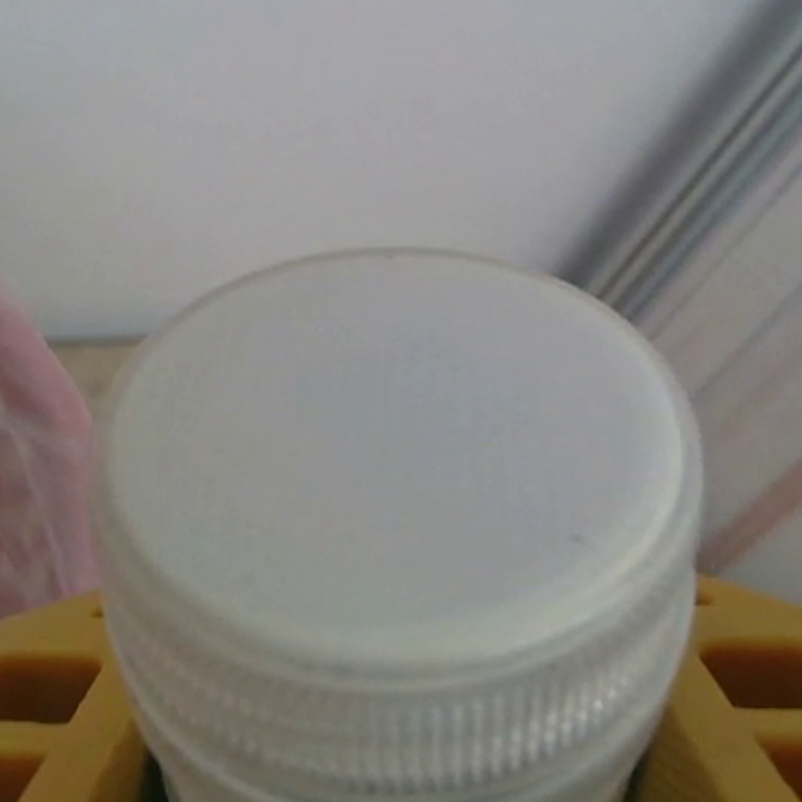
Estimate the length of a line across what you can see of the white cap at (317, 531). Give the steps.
Real size ≈ 3.9 cm
Edge pixels: (101, 531), (698, 531)
Apparent size = 698 − 101 = 597 px
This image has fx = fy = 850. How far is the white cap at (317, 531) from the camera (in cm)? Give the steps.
Distance from the camera = focal length × real size ÷ apparent size = 850 × 3.9 ÷ 597 = 5.6 cm
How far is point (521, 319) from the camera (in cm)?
6.8
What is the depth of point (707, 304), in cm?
82.5
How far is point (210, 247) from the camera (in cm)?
64.7
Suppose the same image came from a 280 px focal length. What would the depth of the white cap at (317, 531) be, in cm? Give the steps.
Distance from the camera = focal length × real size ÷ apparent size = 280 × 3.9 ÷ 597 = 1.8 cm
